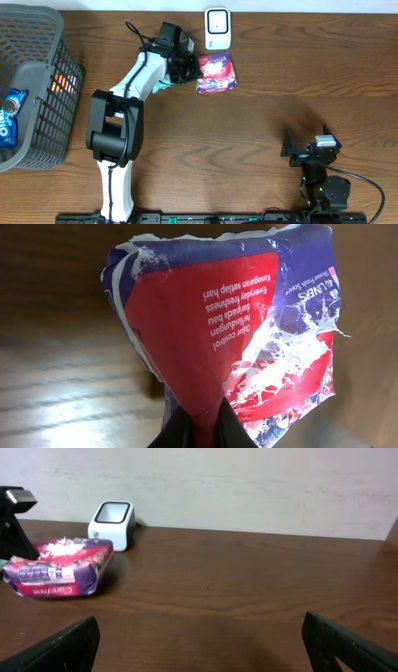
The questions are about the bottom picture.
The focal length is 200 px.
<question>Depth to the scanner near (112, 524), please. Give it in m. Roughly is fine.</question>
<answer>Close to 0.45 metres.</answer>
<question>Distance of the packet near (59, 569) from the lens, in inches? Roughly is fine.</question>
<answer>About 11 inches from the camera.</answer>
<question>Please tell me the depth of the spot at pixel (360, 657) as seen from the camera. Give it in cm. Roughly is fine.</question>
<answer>The camera is 6 centimetres from the spot at pixel (360, 657).</answer>
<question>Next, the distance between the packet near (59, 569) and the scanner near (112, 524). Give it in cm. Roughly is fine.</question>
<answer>Just about 19 centimetres.</answer>
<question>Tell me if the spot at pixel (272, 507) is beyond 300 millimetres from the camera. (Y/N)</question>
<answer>Y</answer>
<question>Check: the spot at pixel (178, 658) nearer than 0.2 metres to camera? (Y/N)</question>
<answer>N</answer>
